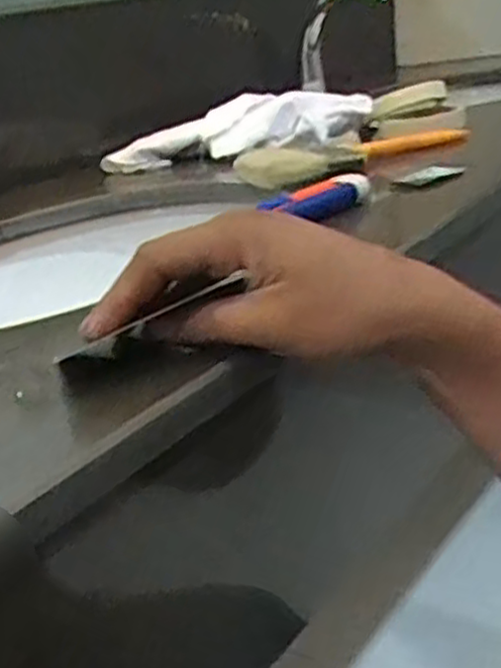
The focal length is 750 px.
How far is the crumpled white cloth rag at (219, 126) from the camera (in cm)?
86.7
